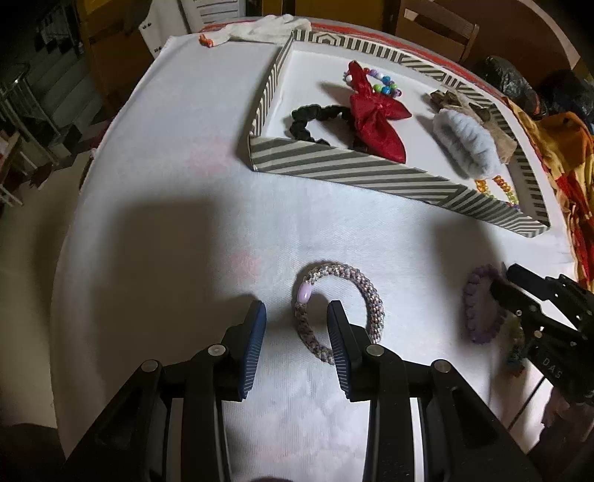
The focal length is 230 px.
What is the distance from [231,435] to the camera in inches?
4.00

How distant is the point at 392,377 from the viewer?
0.062 metres

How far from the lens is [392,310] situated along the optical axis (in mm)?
135

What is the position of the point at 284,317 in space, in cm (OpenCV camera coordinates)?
(-0.8, 4.0, 12.8)

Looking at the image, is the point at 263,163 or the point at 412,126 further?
the point at 412,126

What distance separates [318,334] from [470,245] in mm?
151

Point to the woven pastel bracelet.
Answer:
(366, 297)

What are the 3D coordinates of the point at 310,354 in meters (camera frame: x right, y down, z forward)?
(0.008, 0.062, 0.123)

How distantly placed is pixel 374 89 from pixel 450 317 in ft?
0.745

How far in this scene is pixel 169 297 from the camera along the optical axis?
0.124m

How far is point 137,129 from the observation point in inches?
6.43

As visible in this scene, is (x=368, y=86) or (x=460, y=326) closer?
(x=460, y=326)

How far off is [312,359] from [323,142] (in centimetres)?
14.8

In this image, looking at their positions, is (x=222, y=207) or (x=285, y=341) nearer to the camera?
(x=285, y=341)

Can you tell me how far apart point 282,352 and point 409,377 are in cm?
7.5

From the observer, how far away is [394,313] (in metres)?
0.134

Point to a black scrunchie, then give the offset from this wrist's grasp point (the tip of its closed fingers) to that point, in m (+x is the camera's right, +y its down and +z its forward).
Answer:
[308,122], offset (0.010, -0.143, 0.043)

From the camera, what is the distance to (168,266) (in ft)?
0.426

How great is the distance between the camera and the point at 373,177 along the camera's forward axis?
14.3cm

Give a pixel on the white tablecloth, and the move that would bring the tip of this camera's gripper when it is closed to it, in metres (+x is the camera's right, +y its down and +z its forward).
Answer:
[167,185], offset (-0.097, -0.082, 0.016)
